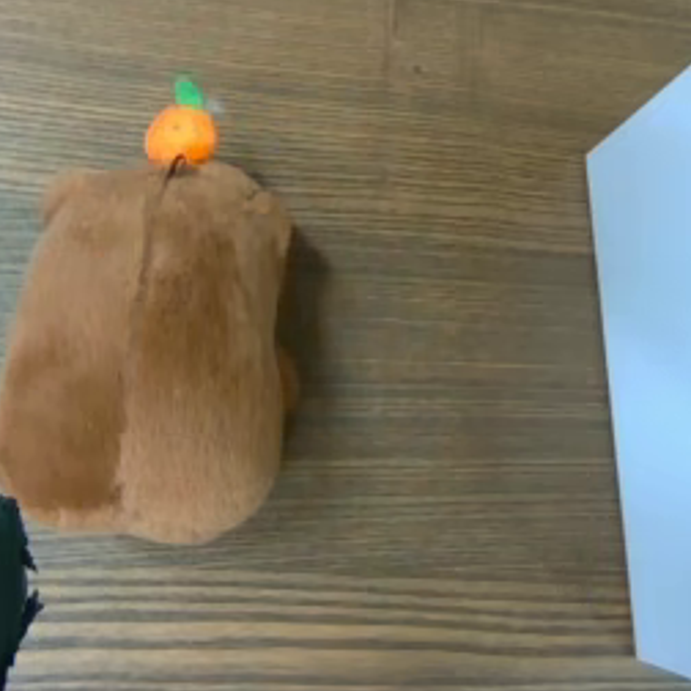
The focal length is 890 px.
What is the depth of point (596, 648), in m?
0.310
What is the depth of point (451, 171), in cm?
34.7
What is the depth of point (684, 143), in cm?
28.5
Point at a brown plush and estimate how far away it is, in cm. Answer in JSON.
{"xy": [146, 385], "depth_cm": 21.4}
